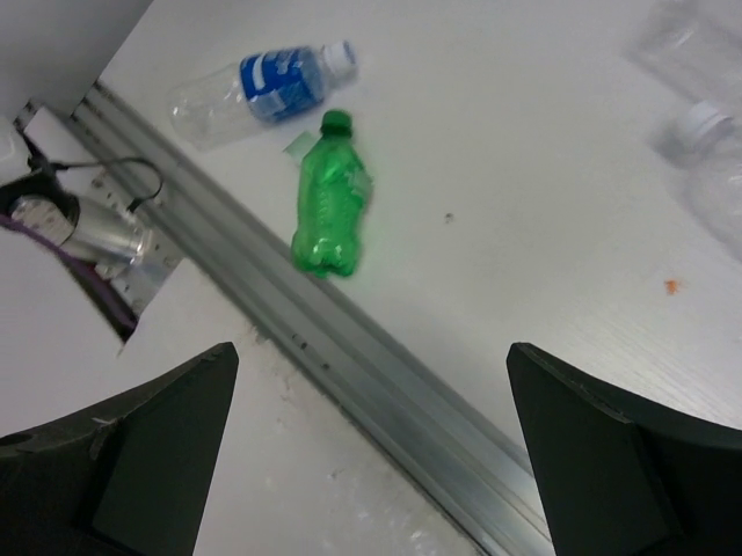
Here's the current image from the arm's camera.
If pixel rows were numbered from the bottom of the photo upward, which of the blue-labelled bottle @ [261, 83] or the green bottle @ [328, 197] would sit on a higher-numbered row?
The blue-labelled bottle.
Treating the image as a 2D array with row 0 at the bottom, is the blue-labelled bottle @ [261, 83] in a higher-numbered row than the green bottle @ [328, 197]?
Yes.
